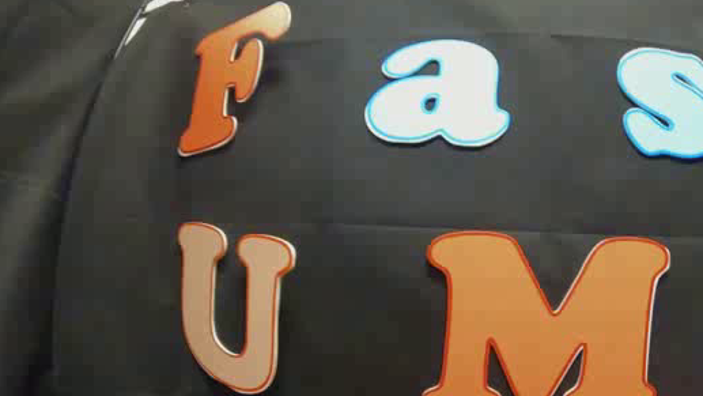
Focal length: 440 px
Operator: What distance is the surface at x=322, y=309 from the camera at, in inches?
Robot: 26
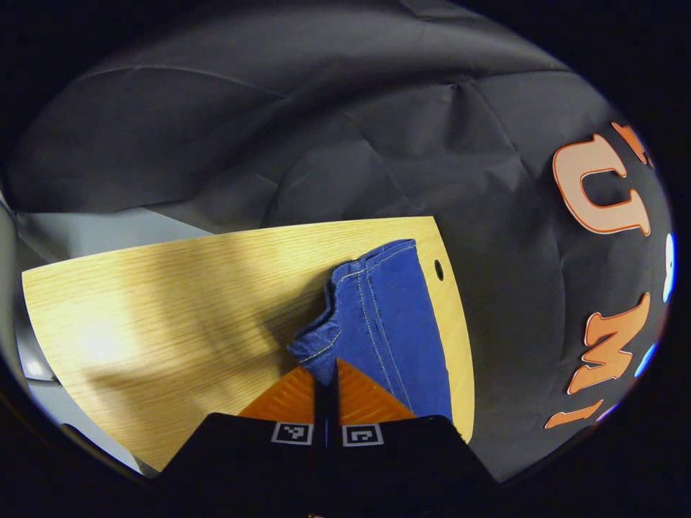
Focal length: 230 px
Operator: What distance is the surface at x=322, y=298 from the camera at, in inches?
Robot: 9
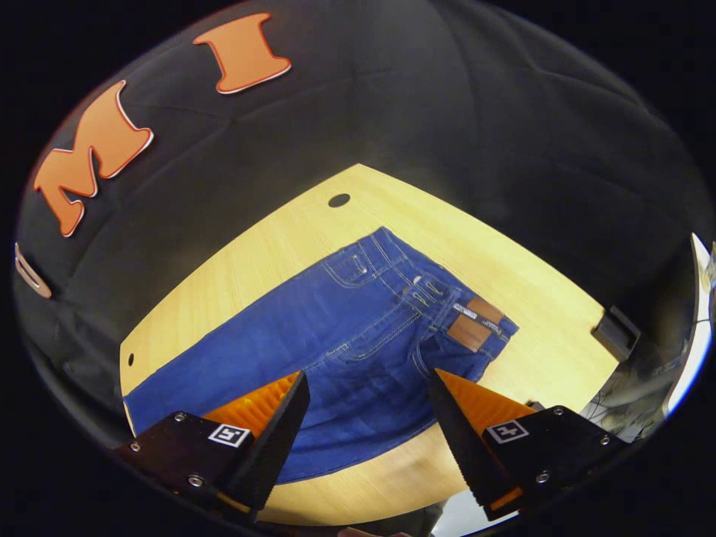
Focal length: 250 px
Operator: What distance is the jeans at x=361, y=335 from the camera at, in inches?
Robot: 12
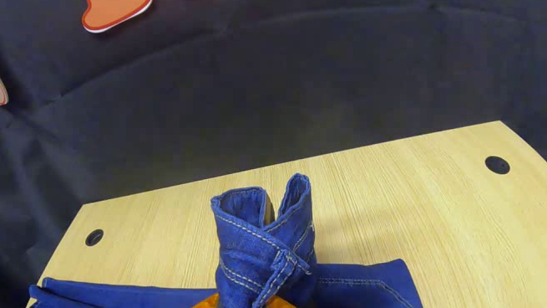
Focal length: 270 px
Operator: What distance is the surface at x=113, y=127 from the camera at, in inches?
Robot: 17
